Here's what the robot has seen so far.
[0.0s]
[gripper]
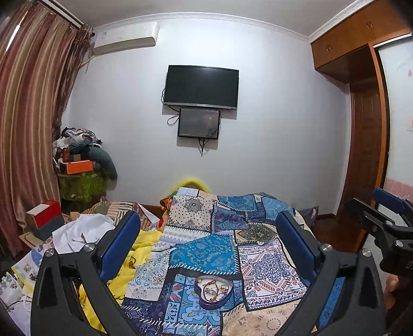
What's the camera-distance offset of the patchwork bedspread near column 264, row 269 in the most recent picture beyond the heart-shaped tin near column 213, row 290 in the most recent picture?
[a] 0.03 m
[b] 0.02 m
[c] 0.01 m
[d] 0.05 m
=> d
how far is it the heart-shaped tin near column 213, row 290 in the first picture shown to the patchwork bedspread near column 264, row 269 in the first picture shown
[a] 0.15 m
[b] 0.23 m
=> a
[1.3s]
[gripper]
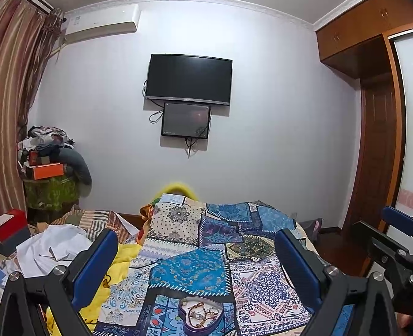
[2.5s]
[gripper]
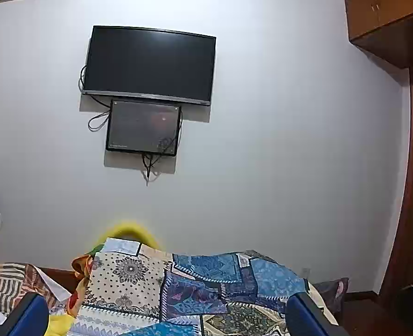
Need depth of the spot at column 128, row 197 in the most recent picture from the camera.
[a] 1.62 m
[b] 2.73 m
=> a
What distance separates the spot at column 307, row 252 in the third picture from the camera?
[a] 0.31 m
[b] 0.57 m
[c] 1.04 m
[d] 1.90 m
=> d
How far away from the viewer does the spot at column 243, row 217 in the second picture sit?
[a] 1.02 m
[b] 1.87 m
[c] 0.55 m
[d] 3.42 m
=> a
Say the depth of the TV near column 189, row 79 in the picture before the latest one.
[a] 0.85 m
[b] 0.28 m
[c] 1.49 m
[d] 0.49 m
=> c
